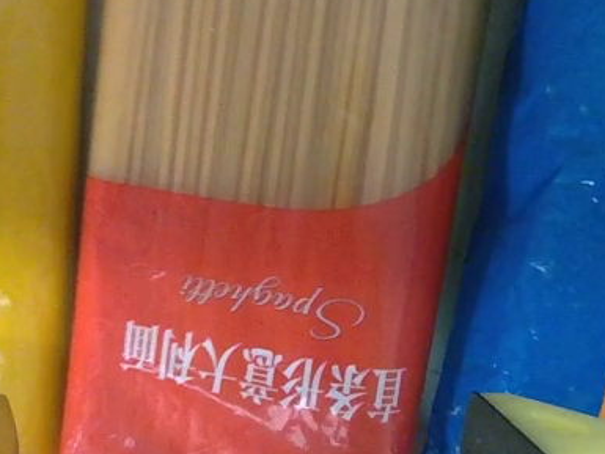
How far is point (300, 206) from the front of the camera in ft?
0.41

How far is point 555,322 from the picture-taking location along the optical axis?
0.432 ft

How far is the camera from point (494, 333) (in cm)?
13.8

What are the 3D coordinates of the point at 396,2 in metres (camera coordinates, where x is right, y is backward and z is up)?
(0.018, -0.119, 0.043)

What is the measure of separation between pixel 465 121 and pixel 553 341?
4.8 centimetres

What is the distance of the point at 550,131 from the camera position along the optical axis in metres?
0.13

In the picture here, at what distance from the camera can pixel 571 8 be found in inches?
4.77

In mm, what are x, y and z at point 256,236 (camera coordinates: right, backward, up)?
(-9, -125, -2)

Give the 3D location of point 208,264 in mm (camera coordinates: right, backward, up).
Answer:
(-20, -127, -8)

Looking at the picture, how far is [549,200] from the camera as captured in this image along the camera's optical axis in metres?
0.13

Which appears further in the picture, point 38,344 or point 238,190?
point 38,344

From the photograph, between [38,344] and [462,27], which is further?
[38,344]

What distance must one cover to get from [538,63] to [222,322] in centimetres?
8.3

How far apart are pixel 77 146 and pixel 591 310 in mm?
118

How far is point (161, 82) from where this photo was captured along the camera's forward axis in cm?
12.4

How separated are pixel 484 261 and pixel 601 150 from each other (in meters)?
0.03

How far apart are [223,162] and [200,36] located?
2.6 centimetres

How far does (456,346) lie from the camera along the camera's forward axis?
0.14m

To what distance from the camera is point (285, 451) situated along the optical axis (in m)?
0.13

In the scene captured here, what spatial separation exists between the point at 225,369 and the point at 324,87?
62 mm
